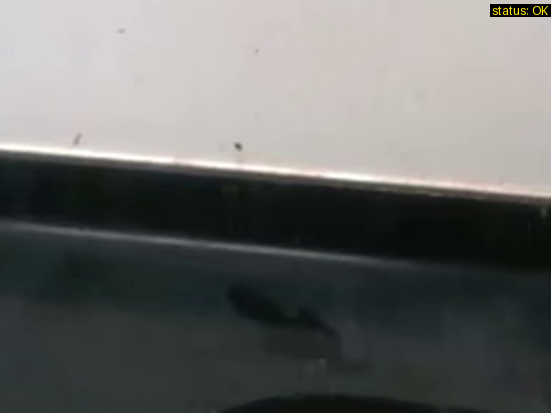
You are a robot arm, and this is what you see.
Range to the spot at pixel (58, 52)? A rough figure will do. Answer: 20 inches
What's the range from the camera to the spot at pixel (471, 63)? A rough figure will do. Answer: 19 inches
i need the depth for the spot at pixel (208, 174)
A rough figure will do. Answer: 20 inches
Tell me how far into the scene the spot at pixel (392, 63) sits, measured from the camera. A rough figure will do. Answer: 19 inches
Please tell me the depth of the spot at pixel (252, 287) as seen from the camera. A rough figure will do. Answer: 19 inches
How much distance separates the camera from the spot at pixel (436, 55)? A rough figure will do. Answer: 19 inches
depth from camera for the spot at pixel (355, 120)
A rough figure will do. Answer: 20 inches
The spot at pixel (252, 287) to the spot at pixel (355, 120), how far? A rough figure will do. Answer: 5 inches
